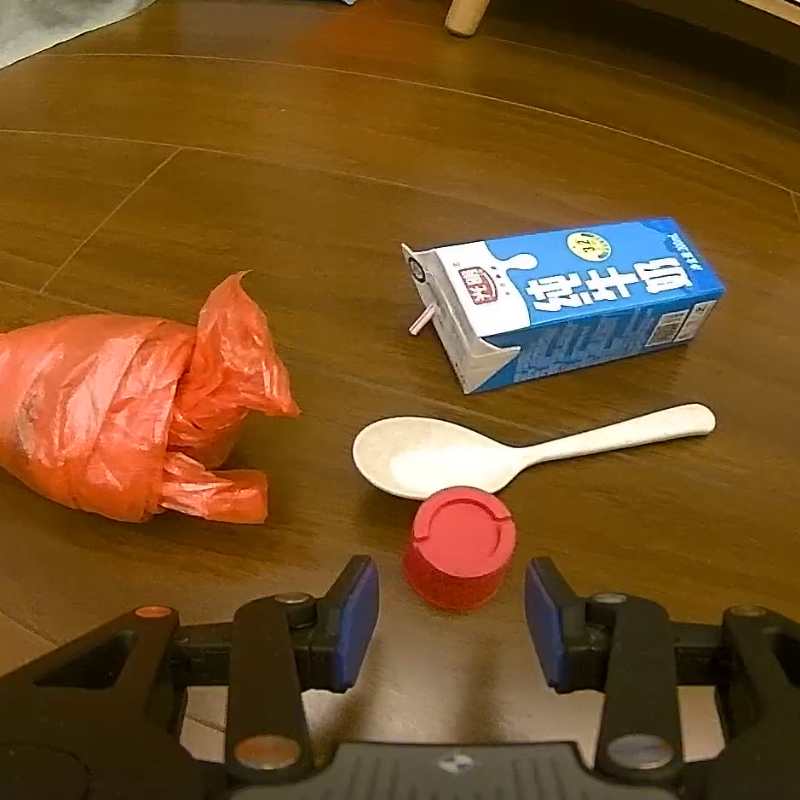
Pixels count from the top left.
Before I pick it up, is the red bottle cap wider than 0.05 m?
No.
At what distance from the camera does the red bottle cap appear (m)?
Roughly 0.187 m.
What's the depth to the orange bag (m)?
Roughly 0.169 m.
